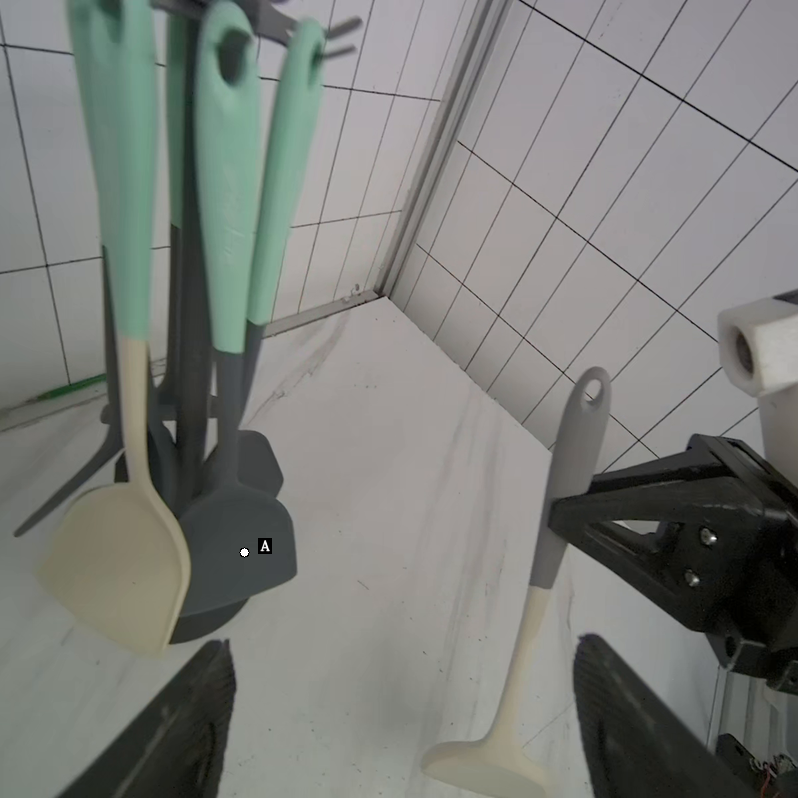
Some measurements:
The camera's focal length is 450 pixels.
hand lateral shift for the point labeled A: 10.1cm to the left
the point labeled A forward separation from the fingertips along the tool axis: 16.5cm
